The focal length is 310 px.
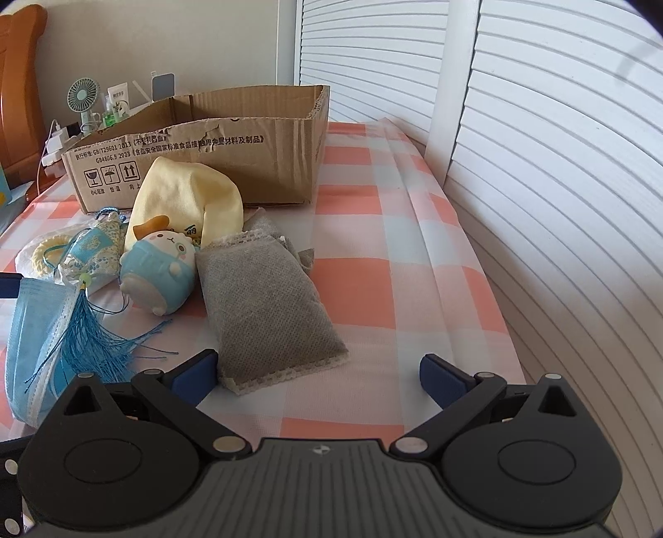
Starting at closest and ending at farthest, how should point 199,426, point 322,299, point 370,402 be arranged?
point 199,426, point 370,402, point 322,299

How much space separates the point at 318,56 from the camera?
2.279ft

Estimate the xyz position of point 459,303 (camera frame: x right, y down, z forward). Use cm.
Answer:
(8.7, 1.2, 18.3)

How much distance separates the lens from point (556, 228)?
0.232 m

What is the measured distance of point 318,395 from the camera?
138 mm

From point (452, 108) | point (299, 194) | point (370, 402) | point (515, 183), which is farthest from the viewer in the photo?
point (452, 108)

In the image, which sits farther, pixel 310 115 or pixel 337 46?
pixel 337 46

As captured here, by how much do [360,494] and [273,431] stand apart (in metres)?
0.093

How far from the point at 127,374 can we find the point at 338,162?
0.966 feet

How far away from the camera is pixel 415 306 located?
18.0cm

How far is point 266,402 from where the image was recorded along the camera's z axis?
0.442 feet

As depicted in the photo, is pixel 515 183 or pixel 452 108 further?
pixel 452 108

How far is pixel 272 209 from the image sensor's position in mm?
254

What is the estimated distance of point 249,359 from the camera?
0.139 meters

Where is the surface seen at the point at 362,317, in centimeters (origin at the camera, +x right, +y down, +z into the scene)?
(2.3, 1.9, 17.3)

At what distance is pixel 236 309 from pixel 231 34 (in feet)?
3.412

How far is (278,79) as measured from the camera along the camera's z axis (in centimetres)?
88.6

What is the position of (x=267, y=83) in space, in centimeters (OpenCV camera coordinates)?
(-19.2, -69.8, 89.9)

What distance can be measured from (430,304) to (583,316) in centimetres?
19.1

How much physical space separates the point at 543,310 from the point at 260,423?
30.1cm

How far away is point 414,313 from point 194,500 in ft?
0.520

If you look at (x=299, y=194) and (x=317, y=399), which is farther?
(x=299, y=194)

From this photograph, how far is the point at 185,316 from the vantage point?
0.171 meters
